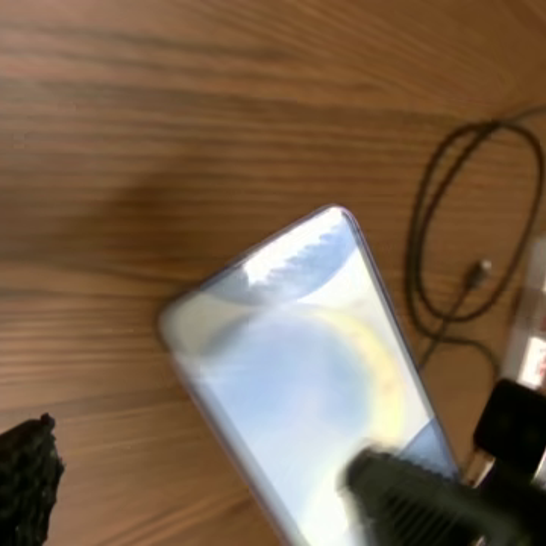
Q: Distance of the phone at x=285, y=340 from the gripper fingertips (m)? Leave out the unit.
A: 0.077
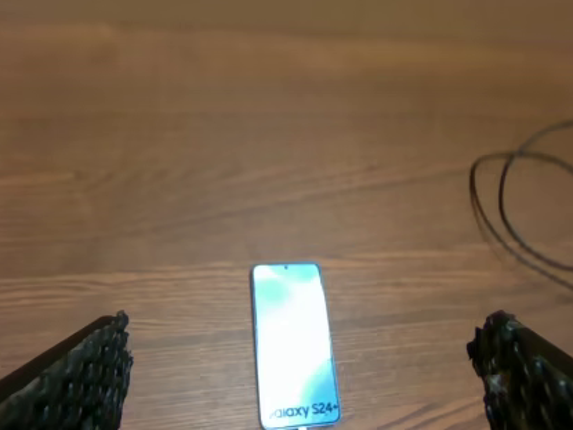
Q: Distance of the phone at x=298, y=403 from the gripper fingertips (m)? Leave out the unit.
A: 0.368
